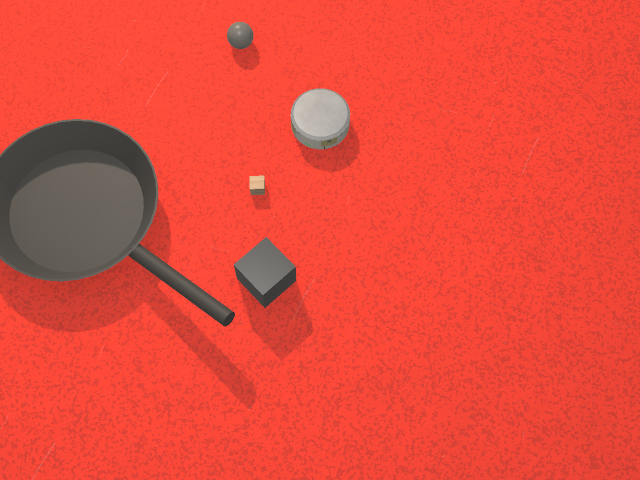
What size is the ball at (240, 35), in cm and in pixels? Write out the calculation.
True size: about 3.8 cm
Edges: (240, 22), (240, 48)
Size in pixels = 48 - 22 = 26 px
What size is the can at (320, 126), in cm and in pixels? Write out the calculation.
True size: about 8.9 cm
Edges: (320, 88), (320, 148)
Size in pixels = 148 - 88 = 60 px
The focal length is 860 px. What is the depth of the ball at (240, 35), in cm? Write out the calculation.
Depth = focal length * true size / size in pixels = 860 * 3.8 / 26 = 125.7 cm
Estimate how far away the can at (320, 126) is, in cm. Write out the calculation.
Depth = focal length * true size / size in pixels = 860 * 8.9 / 60 = 127.6 cm
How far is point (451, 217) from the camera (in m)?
1.203
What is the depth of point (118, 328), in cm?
113.9
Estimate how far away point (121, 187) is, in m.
1.210
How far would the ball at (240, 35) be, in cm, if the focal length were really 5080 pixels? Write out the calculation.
Depth = focal length * true size / size in pixels = 5080 * 3.8 / 26 = 742.5 cm
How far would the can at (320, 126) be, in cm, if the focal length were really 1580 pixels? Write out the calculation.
Depth = focal length * true size / size in pixels = 1580 * 8.9 / 60 = 234.4 cm
